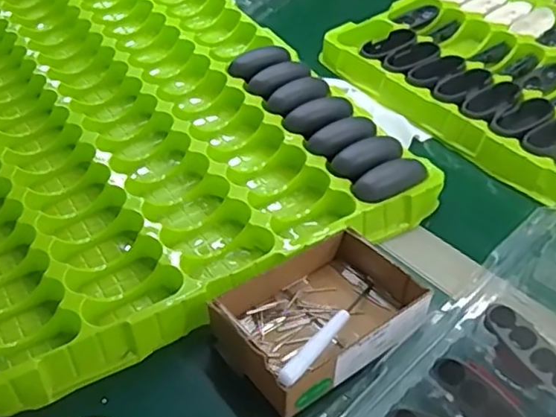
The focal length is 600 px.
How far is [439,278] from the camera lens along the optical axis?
18.38 inches

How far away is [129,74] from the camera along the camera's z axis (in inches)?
22.21

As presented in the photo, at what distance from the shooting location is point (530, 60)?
653 millimetres

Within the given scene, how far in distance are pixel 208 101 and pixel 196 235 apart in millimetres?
170

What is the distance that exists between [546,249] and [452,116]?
0.533 ft

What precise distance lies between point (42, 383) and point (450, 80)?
0.459 metres

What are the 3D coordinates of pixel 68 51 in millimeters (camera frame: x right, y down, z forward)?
(-228, -171, 616)

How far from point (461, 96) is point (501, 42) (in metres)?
0.125

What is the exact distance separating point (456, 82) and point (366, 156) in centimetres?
16.0

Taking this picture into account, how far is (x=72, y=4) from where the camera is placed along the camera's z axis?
0.636 m

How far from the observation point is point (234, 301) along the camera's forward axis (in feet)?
1.377

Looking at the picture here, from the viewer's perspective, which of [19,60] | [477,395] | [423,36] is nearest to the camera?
[477,395]

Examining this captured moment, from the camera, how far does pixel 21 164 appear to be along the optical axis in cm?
49.8

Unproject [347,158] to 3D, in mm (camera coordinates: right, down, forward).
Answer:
(53, -41, 498)

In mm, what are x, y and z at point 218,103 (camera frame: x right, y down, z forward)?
(-58, -101, 566)

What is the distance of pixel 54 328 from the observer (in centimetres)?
38.9

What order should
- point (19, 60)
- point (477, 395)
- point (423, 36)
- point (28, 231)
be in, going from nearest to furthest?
1. point (477, 395)
2. point (28, 231)
3. point (19, 60)
4. point (423, 36)

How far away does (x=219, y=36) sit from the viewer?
65.0cm

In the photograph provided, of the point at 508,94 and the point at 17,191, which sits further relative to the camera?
the point at 508,94

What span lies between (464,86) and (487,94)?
21mm

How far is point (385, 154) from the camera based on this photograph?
0.508 m

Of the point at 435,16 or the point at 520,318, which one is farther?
the point at 435,16

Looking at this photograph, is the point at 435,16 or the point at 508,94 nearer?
the point at 508,94
